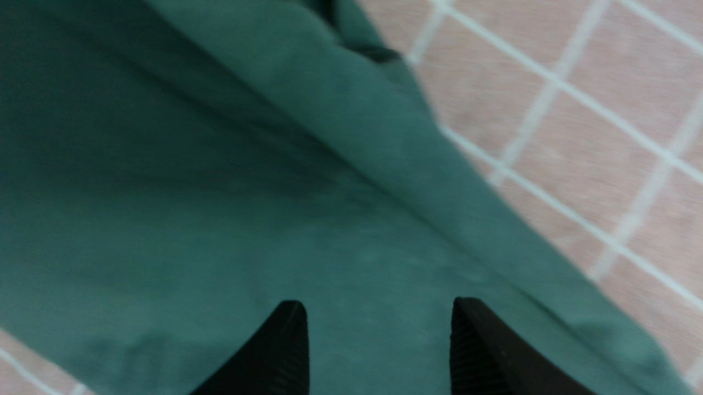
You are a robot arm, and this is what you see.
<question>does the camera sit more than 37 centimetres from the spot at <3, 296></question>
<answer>Nope</answer>
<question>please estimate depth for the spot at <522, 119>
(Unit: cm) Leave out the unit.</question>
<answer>18.6</answer>
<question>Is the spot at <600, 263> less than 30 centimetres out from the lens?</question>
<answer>Yep</answer>
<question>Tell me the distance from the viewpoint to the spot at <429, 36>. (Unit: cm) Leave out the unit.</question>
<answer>18.5</answer>
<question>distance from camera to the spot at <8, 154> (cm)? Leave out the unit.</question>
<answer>17.1</answer>
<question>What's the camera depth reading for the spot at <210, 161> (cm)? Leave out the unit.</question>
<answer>17.2</answer>
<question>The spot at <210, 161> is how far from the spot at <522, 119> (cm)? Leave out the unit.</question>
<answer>11.4</answer>
